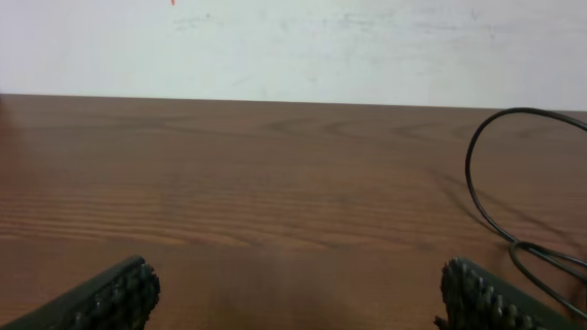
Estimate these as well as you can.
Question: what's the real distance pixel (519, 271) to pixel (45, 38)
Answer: 73.4 centimetres

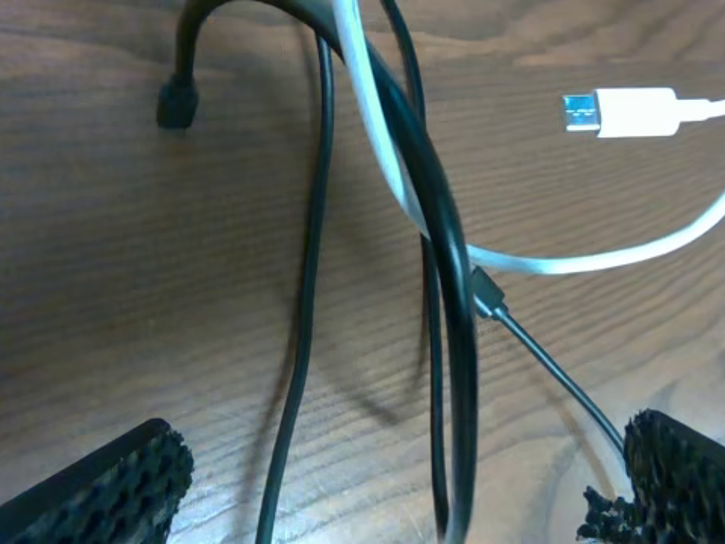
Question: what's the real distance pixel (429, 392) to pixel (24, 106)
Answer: 16.5 centimetres

